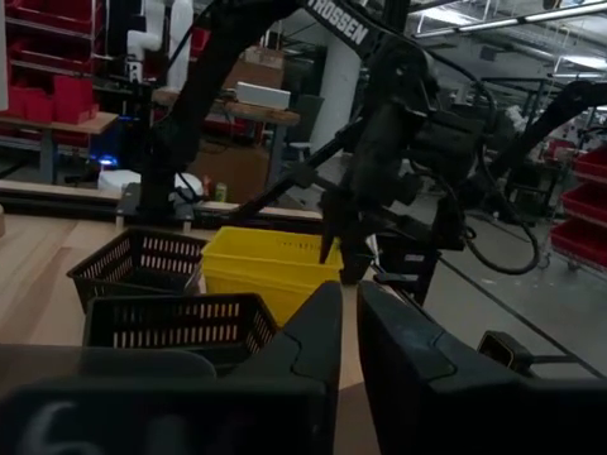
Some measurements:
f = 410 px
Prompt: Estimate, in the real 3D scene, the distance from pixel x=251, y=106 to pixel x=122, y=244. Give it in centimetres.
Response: 186.6 centimetres

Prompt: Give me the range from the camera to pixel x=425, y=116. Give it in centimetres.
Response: 44.4 centimetres

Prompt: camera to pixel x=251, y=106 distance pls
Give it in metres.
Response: 2.255 metres

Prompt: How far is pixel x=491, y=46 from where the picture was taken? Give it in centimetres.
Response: 410.7 centimetres

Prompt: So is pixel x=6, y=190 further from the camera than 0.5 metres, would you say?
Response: yes

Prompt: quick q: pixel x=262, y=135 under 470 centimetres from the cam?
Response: yes

